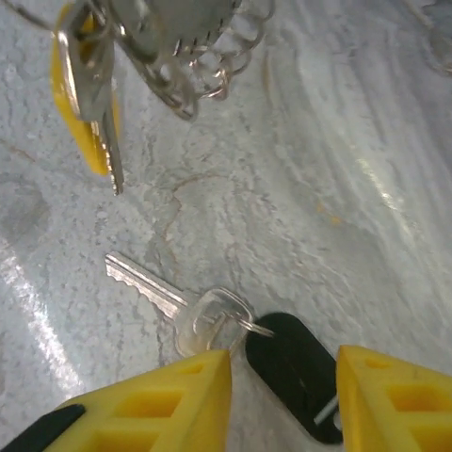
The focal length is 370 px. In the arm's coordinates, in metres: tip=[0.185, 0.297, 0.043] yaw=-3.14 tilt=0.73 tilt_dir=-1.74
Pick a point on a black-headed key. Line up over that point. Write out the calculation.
Black-headed key: pixel (293, 363)
Spot straight below the gripper: (272, 358)
Offset right in the picture ≈ 0.006 m
Offset up in the picture ≈ -0.002 m
Picture right, in the arm's axes = (cos(yaw), sin(yaw)) = (cos(-3.14), sin(-3.14)) = (-1.000, -0.002)
Picture up, in the arm's axes = (-sin(yaw), cos(yaw)) = (0.002, -1.000)
Move = offset right · picture right + offset up · picture up = 0.006 · (-1.000, -0.002) + (-0.002) · (0.002, -1.000) = (-0.006, 0.002) m
Target = tip + move = (0.185, 0.297) + (-0.006, 0.002) = (0.179, 0.299) m
Distance to move = √((-0.006)² + 0.002²) = 0.006 m
Already lined up (within 0.02 m)? 0.006 < 0.02, so yes
